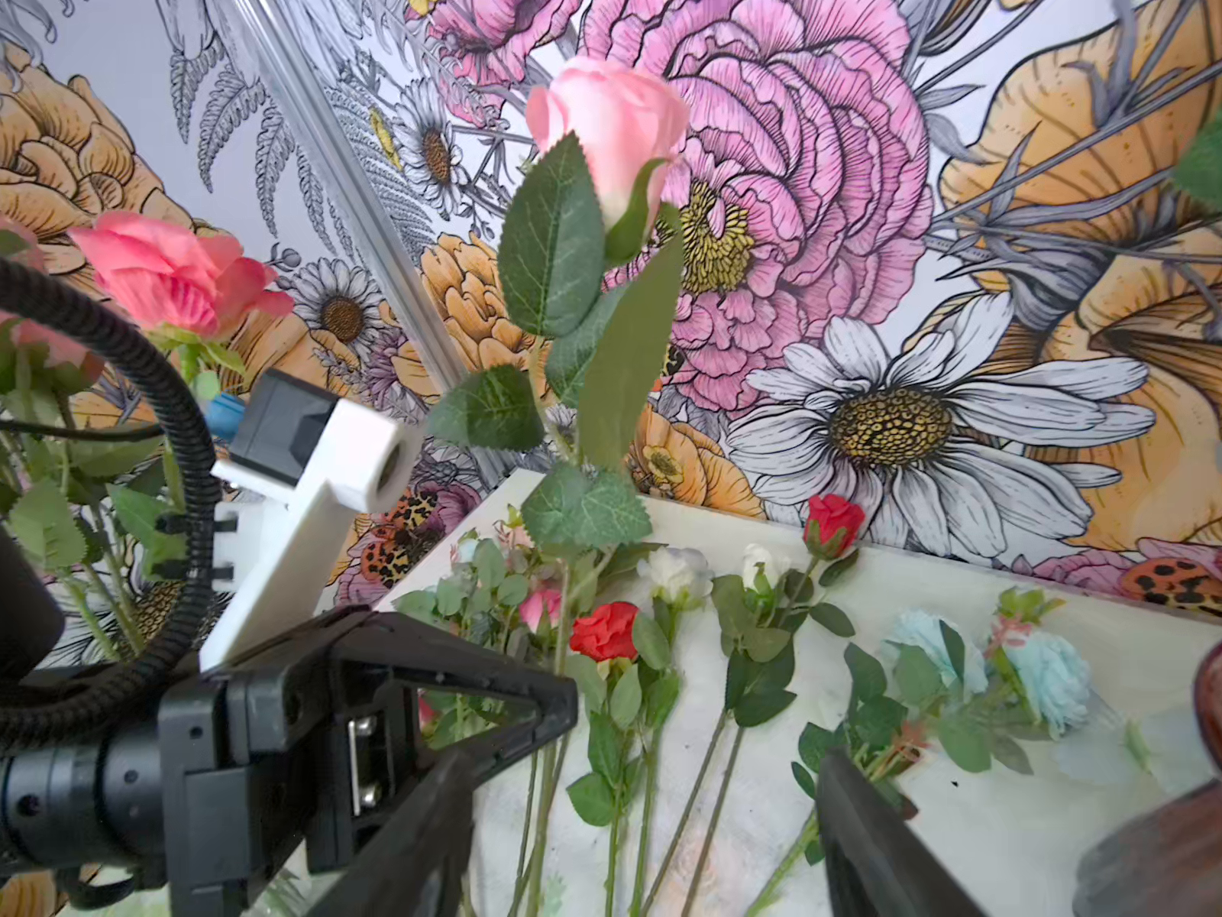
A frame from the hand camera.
Ranking the objects by how close they appear to the image's bottom edge, closest first, does the dark vase rank above the pale blue bloom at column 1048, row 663?
Yes
To retreat from the dark vase, should a gripper at the image's centre head left or right in the picture?
Left
For the dark vase to come late in a sideways sweep across the picture, which side should the sweep start on, left or right?
Left
If the dark vase and the pale blue bloom were towed in a line straight toward the camera, would the pale blue bloom be in front?
No
Trimming the image from the top edge downward, which of the dark vase or the pale blue bloom stays visible longer?
The dark vase
